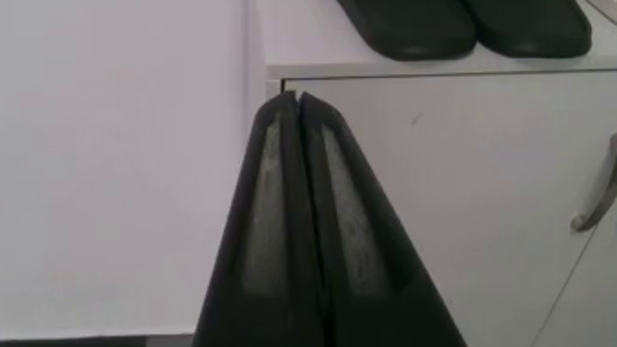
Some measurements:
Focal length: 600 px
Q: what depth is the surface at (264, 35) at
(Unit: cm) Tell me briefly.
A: The estimated depth of the surface at (264, 35) from the camera is 29.0 centimeters.
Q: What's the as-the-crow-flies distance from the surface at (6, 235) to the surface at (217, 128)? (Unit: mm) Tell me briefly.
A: The distance separating the surface at (6, 235) and the surface at (217, 128) is roughly 273 millimeters.
